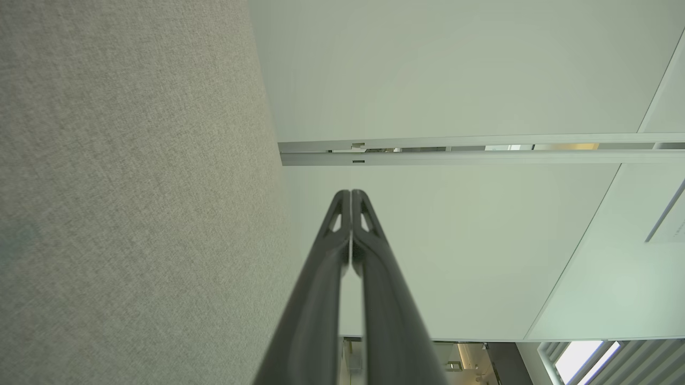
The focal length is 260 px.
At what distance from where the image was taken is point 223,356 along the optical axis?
25.4 cm

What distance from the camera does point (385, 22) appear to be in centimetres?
57.8

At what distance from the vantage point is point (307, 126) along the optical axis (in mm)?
718

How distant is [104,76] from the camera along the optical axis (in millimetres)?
145

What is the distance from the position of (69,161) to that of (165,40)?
115 mm

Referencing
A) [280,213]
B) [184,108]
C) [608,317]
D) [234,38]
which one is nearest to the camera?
[184,108]

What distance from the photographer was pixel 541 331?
3.691 feet

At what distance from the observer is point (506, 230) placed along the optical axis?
0.86m

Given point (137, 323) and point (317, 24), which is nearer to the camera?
point (137, 323)

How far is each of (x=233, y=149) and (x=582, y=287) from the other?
4.342 ft

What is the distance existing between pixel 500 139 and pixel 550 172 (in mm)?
203

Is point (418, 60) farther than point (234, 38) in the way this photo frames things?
Yes

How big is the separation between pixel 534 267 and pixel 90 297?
1.18 metres

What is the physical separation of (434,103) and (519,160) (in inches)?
12.30

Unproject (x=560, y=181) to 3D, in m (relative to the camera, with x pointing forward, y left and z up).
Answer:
(0.762, -0.640, 0.004)

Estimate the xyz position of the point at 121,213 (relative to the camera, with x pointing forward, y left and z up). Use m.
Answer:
(0.155, 0.138, -0.019)

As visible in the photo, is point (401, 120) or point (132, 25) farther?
point (401, 120)

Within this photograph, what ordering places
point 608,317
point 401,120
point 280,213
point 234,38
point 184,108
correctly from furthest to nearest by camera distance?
1. point 608,317
2. point 401,120
3. point 280,213
4. point 234,38
5. point 184,108

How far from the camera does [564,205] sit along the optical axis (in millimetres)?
801

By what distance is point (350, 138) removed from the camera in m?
0.72

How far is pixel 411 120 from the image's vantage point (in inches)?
27.14

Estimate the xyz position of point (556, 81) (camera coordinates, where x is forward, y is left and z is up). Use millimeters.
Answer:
(625, -520, 249)

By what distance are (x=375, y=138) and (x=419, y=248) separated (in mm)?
449
